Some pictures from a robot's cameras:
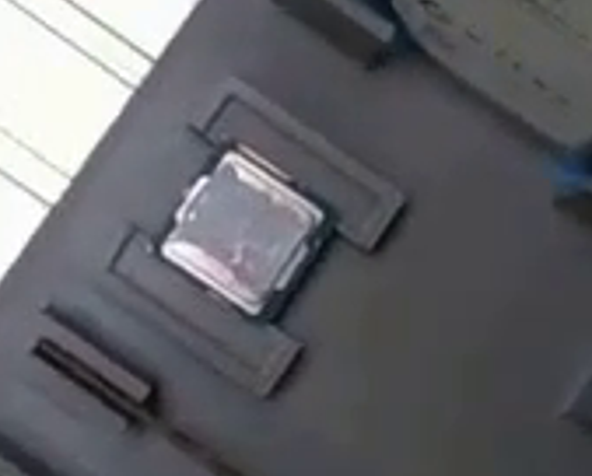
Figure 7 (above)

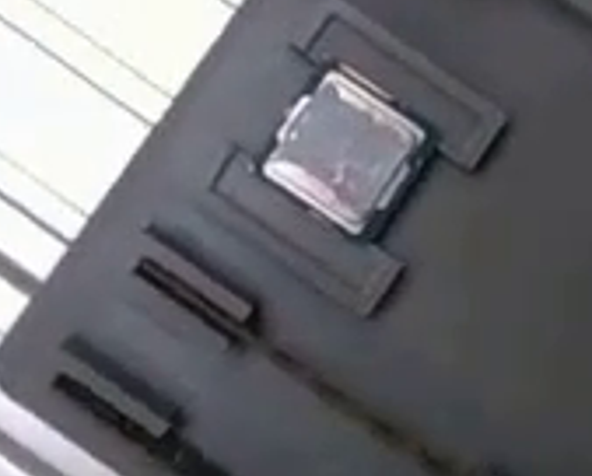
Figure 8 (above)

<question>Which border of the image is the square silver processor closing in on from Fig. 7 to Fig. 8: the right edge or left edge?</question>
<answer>Right edge</answer>
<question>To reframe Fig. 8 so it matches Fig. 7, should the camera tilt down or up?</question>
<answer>Up</answer>
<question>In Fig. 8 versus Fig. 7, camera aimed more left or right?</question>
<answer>Left</answer>
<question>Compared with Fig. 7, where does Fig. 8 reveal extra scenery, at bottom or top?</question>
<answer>Bottom</answer>
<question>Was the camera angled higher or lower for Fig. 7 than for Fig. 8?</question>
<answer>Higher</answer>
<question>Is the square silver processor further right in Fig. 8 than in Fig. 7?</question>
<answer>Yes</answer>
